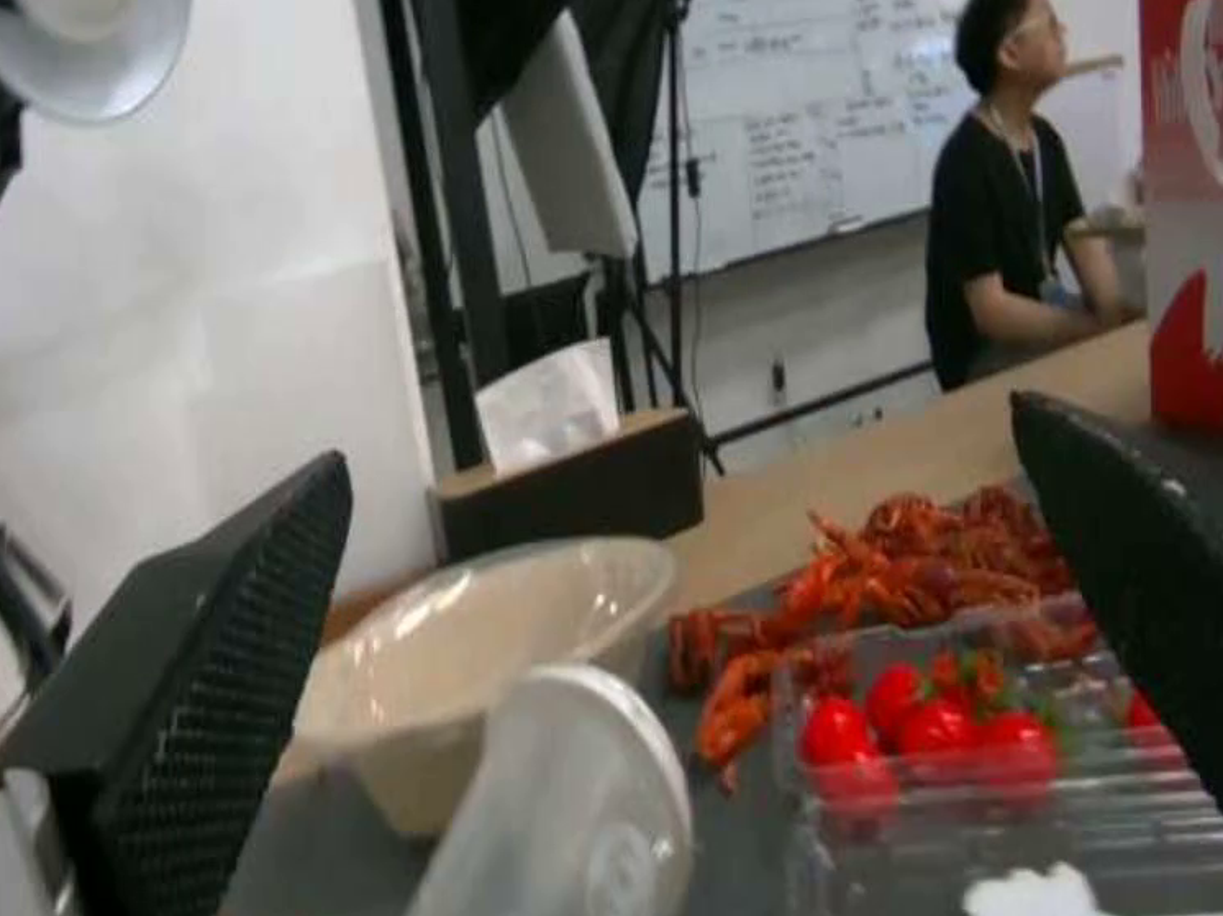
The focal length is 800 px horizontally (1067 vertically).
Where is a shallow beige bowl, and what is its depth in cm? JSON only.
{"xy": [569, 595], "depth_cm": 45.4}
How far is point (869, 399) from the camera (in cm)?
313.6
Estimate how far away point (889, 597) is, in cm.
44.4
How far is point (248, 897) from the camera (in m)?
0.384
